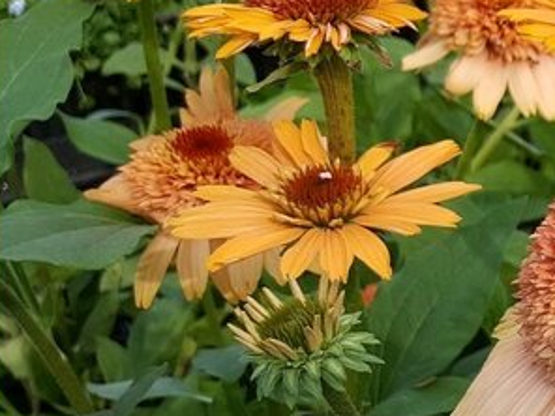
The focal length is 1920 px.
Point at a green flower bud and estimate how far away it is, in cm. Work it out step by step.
Location: (302, 341)
Edges: (229, 328), (379, 360)
Size in the image = sqrt((379 - 229)**2 + (360 - 328)**2) = 153 px
Actual size ~ 3.5 cm
Distance from the camera = focal length * actual size / size in the image = 1920 * 3.5 / 153 = 43.9 cm
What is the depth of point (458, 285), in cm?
51.7
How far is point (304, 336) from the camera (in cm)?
43.3
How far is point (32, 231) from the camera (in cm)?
50.7
